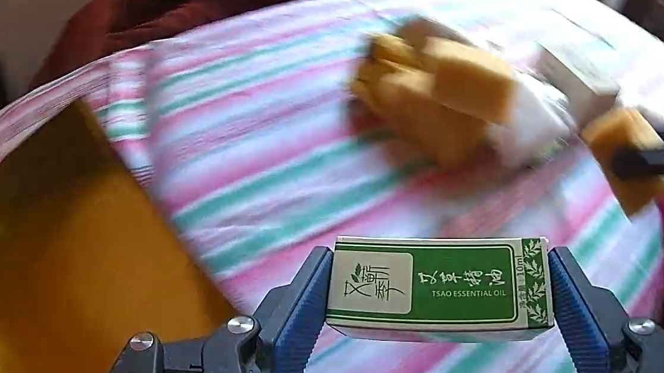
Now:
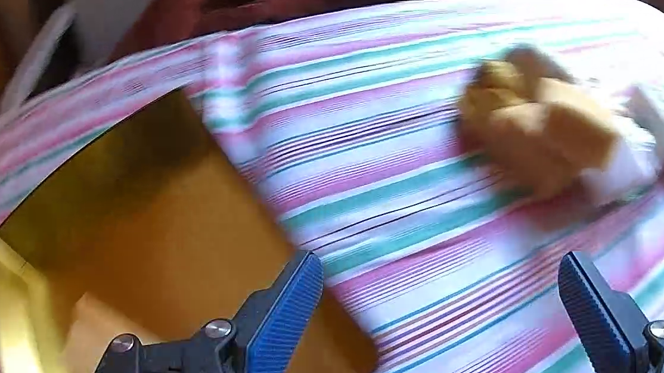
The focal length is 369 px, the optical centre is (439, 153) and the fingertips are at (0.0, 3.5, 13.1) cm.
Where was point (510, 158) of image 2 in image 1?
[408, 130]
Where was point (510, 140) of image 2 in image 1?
[406, 110]
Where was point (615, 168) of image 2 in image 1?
[523, 123]
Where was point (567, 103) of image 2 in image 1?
[459, 58]
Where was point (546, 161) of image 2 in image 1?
[446, 125]
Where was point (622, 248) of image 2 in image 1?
[547, 210]
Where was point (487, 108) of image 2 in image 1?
[378, 79]
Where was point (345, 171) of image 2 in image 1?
[236, 163]
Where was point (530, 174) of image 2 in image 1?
[430, 142]
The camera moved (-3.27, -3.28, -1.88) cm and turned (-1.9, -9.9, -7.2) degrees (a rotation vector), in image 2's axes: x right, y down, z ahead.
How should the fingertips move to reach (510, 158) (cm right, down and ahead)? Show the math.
Match in image 1: (408, 130)
Lens distortion: small
Corrected for the turn = (408, 130) rotated by (1.9, 9.9, 7.2) degrees = (476, 118)
Disparity in y = 118 − 158 = -40 px
Pixels from centre = 118 − 153 = -35 px
Depth = (focal length × move down − pixels from centre × move ahead) / disparity = (369 × (-3.28) − (-35) × (-1.88)) / (-40) = (-1210.32 − 65.8) / (-40) = -1276.12 / (-40) = 31.9 cm
Right of the camera = (x − centre x) × depth / focal length = (510 − 439) × 31.9 / 369 = 6.1 cm
Down from the camera = (y − centre y) × depth / focal length = (158 − 153) × 31.9 / 369 = 0.4 cm
Offset = (right, down, depth) − fingertips = (6.1, 0.4, 31.9) − (0.0, 3.5, 13.1) = (6.1, -3.1, 18.8) cm
Would closing now pinch that exact spot? no
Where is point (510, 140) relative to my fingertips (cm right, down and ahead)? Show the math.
Match in image 1: (406, 110)
Lens distortion: small
Corrected for the turn = (406, 110) rotated by (1.9, 9.9, 7.2) degrees = (476, 98)
Disparity in y = 98 − 140 = -42 px
Pixels from centre = 98 − 153 = -55 px
Depth = (focal length × move down − pixels from centre × move ahead) / disparity = (369 × (-3.28) − (-55) × (-1.88)) / (-42) = (-1210.32 − 103.4) / (-42) = -1313.72 / (-42) = 31.3 cm
Right of the camera = (x − centre x) × depth / focal length = (510 − 439) × 31.3 / 369 = 6.0 cm
Down from the camera = (y − centre y) × depth / focal length = (140 − 153) × 31.3 / 369 = -1.1 cm
Offset = (right, down, depth) − fingertips = (6.0, -1.1, 31.3) − (0.0, 3.5, 13.1) = (6.0, -4.6, 18.2) cm
Would closing now pinch that exact spot? no
